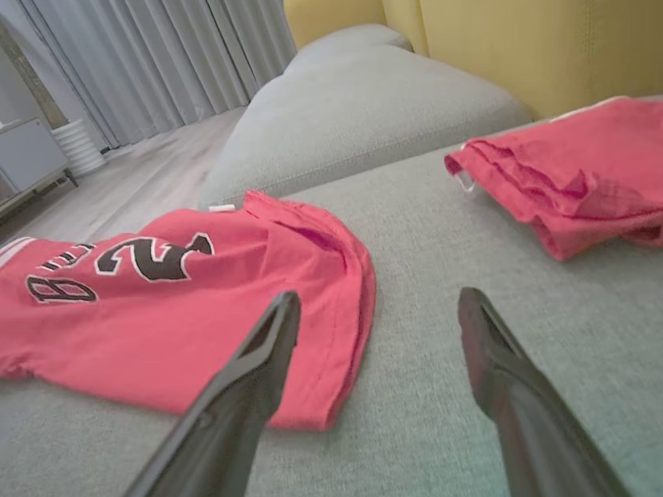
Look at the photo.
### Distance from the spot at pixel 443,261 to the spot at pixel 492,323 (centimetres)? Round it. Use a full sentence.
distance from the spot at pixel 492,323 to the spot at pixel 443,261 is roughly 14 cm

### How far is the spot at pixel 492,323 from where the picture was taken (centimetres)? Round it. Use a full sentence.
From the lens, the spot at pixel 492,323 is about 9 cm away.

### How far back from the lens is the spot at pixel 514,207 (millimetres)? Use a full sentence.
Measured from the camera, the spot at pixel 514,207 is 211 mm away.

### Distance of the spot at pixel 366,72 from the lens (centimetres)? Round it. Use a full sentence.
Looking through the camera, the spot at pixel 366,72 is about 95 cm away.

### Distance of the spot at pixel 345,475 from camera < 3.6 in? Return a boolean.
False

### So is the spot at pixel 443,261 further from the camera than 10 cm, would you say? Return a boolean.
True

